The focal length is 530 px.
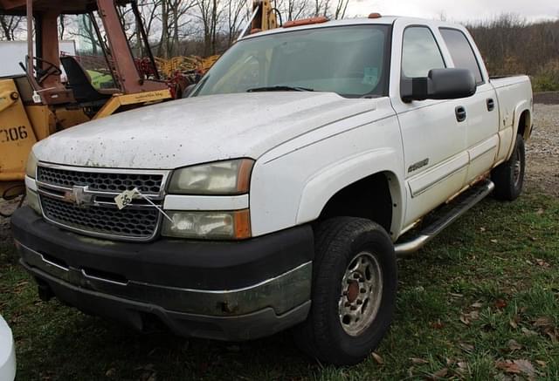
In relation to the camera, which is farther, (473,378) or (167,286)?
(473,378)

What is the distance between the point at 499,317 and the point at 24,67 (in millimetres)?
4894

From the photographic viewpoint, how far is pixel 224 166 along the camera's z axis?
2.25 m

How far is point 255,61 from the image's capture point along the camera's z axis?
4.15 metres

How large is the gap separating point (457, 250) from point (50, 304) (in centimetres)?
333

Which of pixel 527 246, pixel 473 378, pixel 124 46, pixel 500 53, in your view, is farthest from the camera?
pixel 500 53

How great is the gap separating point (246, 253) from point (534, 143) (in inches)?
391

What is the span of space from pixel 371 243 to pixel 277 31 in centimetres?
221

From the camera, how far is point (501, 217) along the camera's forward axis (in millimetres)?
5516

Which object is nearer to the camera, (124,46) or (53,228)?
(53,228)

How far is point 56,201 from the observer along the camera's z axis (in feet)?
9.11

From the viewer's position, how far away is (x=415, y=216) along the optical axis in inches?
139

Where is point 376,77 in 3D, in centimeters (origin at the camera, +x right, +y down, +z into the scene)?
(63, -73, 340)

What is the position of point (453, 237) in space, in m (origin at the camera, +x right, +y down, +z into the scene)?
(1.63, 0.44, 4.95)

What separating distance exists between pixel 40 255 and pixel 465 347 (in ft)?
7.93

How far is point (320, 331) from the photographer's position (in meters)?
2.58

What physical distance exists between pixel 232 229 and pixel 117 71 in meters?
4.20

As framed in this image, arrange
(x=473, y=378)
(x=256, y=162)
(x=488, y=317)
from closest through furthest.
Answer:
1. (x=256, y=162)
2. (x=473, y=378)
3. (x=488, y=317)

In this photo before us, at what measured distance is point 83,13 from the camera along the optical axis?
19.7 feet

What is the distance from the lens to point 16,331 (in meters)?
3.56

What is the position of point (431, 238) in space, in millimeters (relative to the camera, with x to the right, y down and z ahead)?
(1042, 330, 3635)

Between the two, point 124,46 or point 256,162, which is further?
point 124,46

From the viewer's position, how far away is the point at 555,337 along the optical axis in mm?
3088
